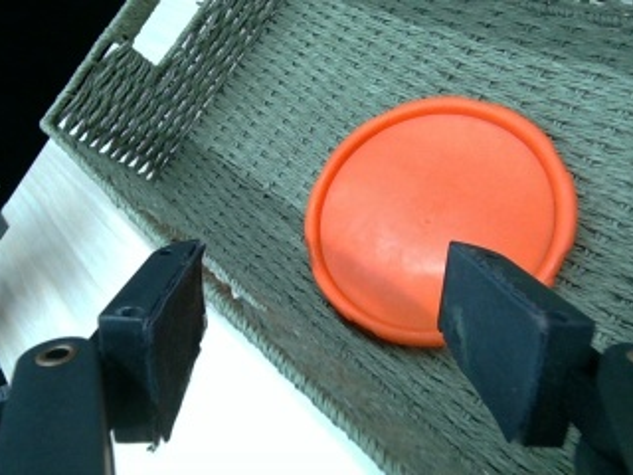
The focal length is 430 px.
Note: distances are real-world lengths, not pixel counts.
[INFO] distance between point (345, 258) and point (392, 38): 0.176 m
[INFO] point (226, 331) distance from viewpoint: 0.317 m
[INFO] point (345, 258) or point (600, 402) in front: point (600, 402)
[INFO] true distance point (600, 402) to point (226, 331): 0.279 m
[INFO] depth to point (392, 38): 0.328 m
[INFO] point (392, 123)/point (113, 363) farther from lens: point (392, 123)
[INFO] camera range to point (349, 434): 0.143 m
